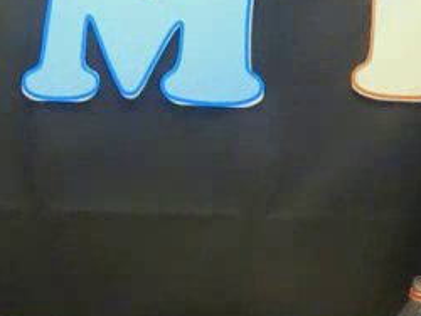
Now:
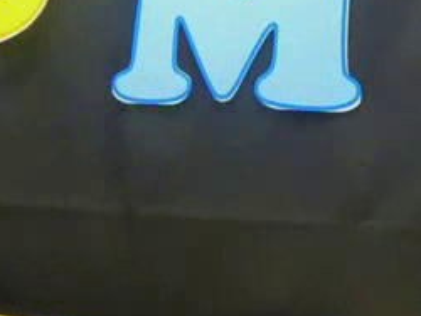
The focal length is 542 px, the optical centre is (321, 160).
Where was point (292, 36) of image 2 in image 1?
[197, 33]
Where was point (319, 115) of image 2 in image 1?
[222, 110]
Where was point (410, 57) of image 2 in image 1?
[311, 54]
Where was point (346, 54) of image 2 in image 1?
[249, 51]
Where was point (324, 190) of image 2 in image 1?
[226, 183]
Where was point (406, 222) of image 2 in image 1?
[307, 213]
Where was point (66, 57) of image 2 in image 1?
out of view
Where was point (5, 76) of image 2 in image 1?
out of view
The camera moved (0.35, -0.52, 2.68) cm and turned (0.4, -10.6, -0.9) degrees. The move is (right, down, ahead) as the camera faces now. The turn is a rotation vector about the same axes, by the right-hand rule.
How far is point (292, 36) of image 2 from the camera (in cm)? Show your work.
Same point in image 1: (197, 33)
Lens distortion: too large to triangulate
Depth by eye ≈ 70.2 cm
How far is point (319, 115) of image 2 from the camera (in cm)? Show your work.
Same point in image 1: (222, 110)
Lens distortion: too large to triangulate
Depth by eye ≈ 71.6 cm
